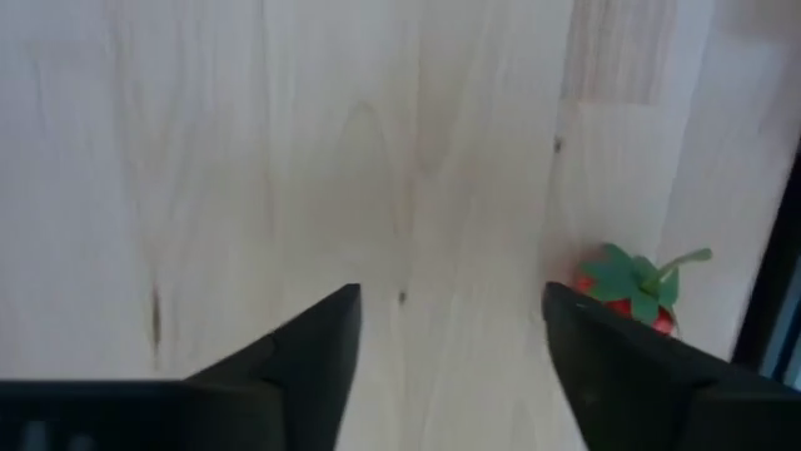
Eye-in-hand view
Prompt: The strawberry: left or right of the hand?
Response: Right, I think.

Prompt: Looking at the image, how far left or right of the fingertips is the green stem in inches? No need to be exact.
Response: Best guess: 4 inches to the right.

